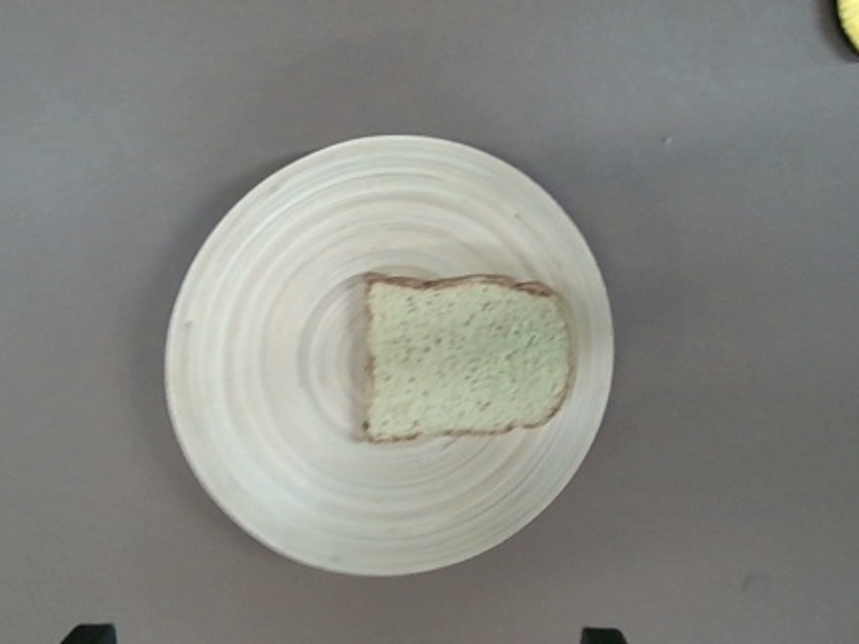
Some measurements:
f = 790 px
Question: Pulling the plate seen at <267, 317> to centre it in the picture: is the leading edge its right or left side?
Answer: right

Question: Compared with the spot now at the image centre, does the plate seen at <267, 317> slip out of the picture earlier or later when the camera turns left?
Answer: later

